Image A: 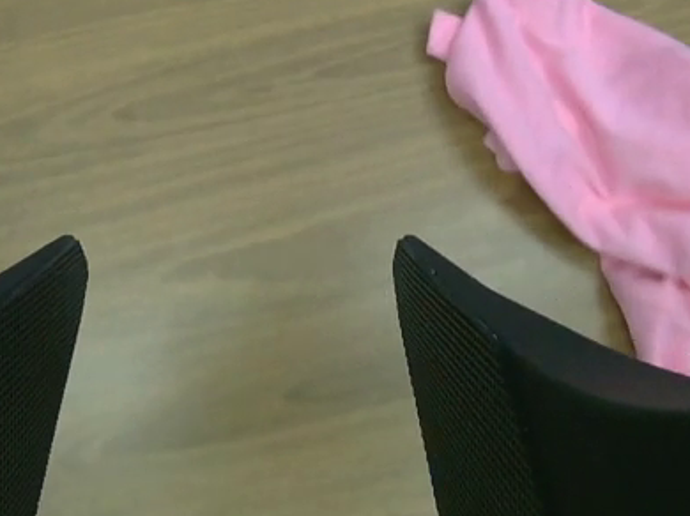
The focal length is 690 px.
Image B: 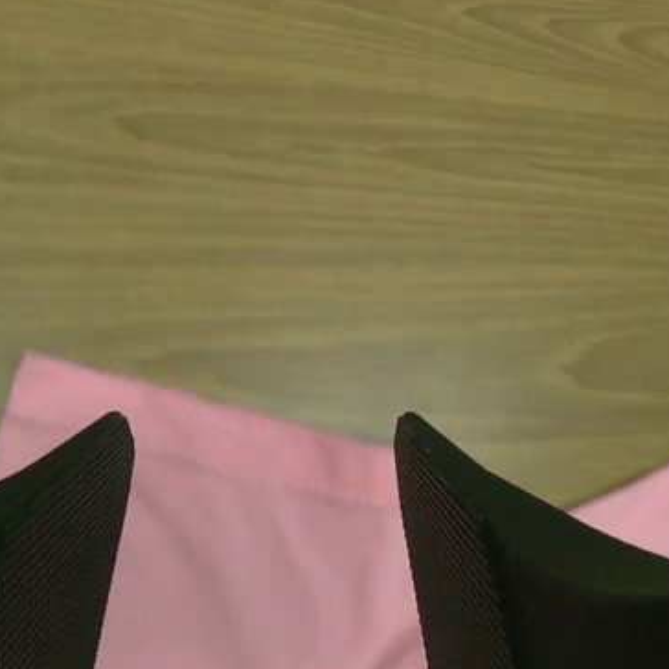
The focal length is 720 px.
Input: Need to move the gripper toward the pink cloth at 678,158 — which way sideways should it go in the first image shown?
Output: right
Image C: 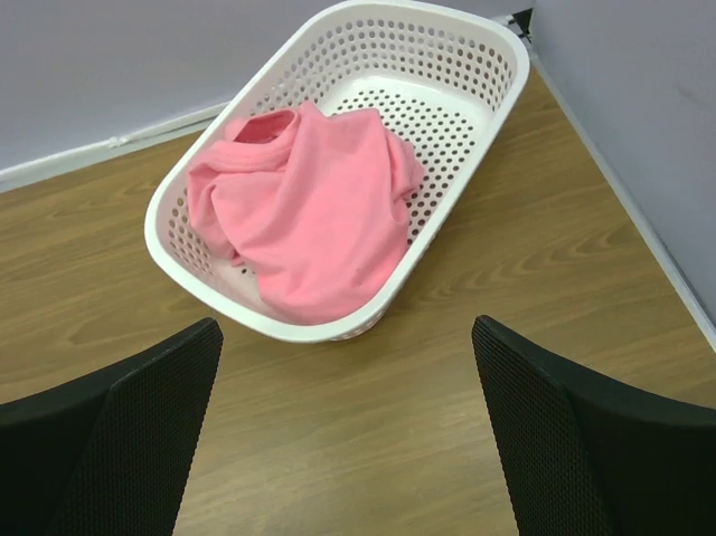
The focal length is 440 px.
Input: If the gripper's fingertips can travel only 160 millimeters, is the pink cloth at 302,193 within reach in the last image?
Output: no
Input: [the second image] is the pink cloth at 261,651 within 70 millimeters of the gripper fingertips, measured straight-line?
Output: no
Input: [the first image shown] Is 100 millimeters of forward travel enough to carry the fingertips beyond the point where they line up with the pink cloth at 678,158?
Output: no
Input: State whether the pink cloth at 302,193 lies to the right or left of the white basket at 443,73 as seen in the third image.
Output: left
